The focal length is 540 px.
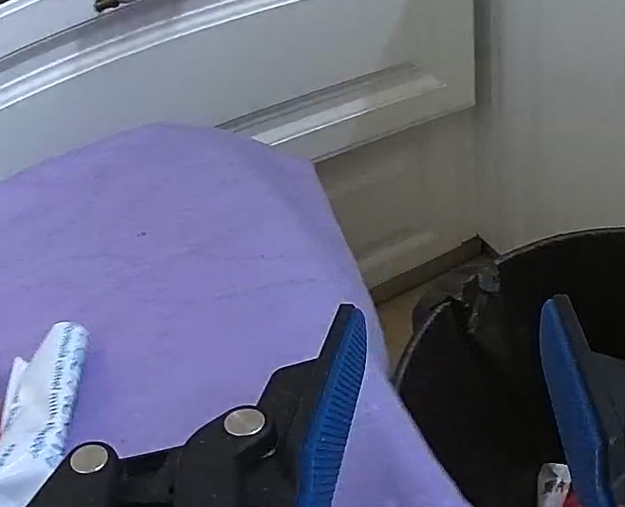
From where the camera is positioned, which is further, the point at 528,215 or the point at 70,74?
the point at 528,215

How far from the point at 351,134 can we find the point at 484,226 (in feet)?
1.17

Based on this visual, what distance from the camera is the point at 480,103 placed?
752mm

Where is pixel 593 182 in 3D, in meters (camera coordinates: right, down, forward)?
(0.341, -0.083, 0.588)

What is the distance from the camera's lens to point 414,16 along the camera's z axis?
602 mm

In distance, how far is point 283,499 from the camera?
0.07m

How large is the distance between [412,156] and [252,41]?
0.33m

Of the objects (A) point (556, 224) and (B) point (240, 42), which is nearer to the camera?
(B) point (240, 42)

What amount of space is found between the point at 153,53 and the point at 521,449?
49.8 centimetres

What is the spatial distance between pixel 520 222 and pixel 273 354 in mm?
681

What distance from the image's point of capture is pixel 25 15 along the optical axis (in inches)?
17.62

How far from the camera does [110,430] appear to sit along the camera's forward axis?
0.19 meters

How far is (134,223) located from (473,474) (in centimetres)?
24.8

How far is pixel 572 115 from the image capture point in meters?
0.57

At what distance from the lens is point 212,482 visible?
2.86 inches

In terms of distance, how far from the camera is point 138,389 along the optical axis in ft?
0.66

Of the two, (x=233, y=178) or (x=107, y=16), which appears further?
(x=107, y=16)

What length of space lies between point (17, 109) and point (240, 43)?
0.847 ft

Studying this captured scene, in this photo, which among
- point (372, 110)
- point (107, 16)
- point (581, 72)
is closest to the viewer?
point (107, 16)

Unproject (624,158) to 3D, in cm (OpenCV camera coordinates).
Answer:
(34.4, -10.2, 51.8)

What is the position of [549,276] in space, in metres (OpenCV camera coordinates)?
(0.147, 0.017, 0.316)

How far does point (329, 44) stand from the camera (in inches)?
23.17

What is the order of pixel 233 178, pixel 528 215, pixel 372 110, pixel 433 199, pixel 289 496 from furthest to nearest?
pixel 433 199, pixel 528 215, pixel 372 110, pixel 233 178, pixel 289 496
